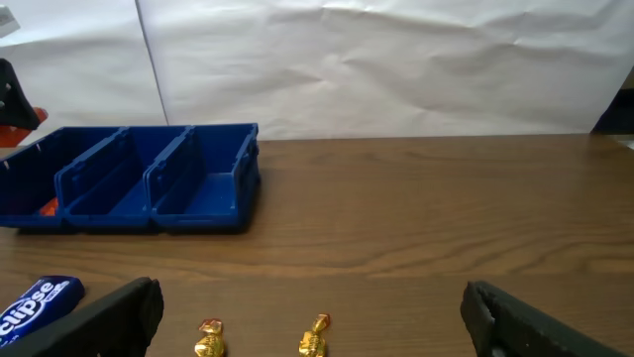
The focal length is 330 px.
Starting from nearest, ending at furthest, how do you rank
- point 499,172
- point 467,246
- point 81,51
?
point 467,246
point 499,172
point 81,51

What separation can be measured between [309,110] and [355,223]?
268 mm

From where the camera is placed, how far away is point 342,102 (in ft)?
1.89

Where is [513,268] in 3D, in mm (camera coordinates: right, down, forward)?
(199, 87, 323)

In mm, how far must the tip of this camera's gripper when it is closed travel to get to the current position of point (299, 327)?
196

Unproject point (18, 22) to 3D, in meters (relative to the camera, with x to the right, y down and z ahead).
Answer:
(-0.473, -0.254, 0.516)

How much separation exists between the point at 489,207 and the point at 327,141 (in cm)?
30.2

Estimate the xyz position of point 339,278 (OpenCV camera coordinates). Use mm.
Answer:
(24, 95, 319)

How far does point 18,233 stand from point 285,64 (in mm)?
434

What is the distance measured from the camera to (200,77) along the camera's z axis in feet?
1.82

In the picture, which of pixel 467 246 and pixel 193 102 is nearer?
pixel 467 246

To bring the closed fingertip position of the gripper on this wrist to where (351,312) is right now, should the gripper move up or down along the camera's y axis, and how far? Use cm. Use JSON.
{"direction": "down", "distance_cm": 8.5}

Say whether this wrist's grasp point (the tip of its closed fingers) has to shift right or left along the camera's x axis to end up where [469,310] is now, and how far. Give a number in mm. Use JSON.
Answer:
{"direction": "right", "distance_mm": 46}

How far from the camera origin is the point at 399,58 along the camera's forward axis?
53.7 cm

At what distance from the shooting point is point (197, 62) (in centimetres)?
54.3

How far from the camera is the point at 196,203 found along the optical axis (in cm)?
43.4

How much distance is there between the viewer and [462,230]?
377mm

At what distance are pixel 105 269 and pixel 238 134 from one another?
0.781 ft

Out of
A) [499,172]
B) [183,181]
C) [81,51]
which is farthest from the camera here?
[81,51]

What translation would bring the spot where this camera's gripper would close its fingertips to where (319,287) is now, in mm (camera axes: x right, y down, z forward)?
(4, 70, 210)

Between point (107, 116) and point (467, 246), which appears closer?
point (467, 246)

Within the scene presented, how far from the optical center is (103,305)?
73 mm

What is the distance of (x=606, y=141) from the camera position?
0.58 meters

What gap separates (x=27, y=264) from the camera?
0.35m

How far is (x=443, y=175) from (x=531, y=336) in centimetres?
44.5

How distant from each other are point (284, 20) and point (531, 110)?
0.46 m

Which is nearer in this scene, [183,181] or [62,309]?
[62,309]
